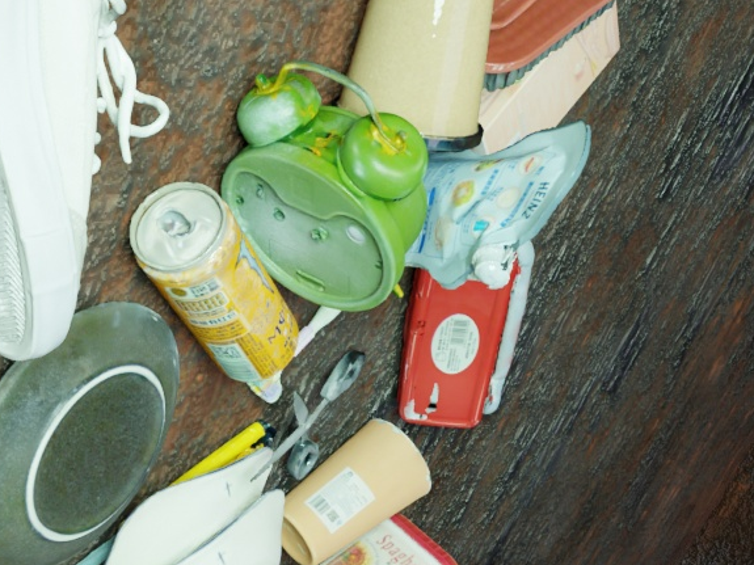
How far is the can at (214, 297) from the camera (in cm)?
70.0
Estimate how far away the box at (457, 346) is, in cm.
98.7
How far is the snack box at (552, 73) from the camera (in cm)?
90.0
